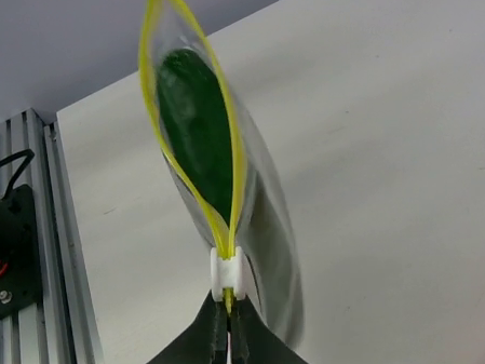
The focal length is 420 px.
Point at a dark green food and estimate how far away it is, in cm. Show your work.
Location: (189, 144)
Edges: (169, 144), (229, 130)
Apparent size = sqrt((229 - 169)**2 + (144 - 130)**2) = 62 px
Real size ~ 2.2 cm
Depth = focal length * real size / apparent size = 420 * 2.2 / 62 = 14.9 cm
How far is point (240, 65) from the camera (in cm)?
60.3
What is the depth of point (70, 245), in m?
0.494
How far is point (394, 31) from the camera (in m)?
0.547
